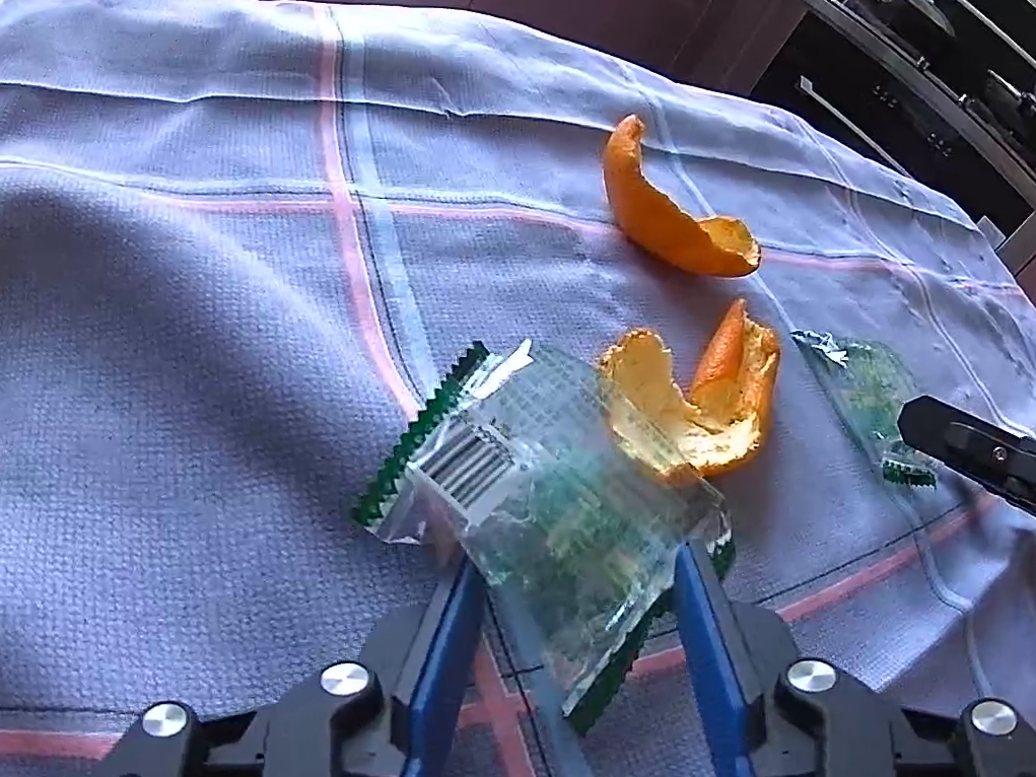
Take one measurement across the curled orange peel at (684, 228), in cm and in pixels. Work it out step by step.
True size: about 6.8 cm
Endpoints: (605, 148), (731, 276)
Apparent size = sqrt((731 - 605)^2 + (276 - 148)^2) = 180 px
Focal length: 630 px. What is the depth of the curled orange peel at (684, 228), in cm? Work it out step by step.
Depth = focal length * true size / apparent size = 630 * 6.8 / 180 = 23.8 cm
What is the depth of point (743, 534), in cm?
17.3
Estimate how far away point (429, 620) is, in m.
0.092
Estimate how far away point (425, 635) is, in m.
0.089
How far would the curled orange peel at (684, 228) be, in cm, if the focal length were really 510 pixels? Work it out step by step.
Depth = focal length * true size / apparent size = 510 * 6.8 / 180 = 19.3 cm
